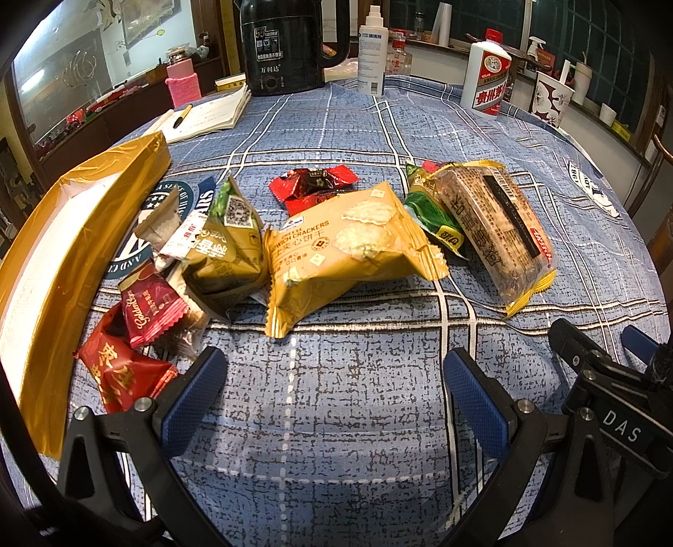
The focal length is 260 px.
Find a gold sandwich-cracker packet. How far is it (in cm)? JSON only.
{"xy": [337, 248], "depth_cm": 10.2}
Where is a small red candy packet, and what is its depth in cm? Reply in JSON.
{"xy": [313, 185], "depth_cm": 17.2}
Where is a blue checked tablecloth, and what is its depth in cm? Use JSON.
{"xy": [337, 400], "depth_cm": 9.9}
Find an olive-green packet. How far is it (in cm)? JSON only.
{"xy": [227, 244], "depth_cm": 9.4}
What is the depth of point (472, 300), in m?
0.127
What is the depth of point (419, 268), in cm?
9.5
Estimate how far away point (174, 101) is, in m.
0.455
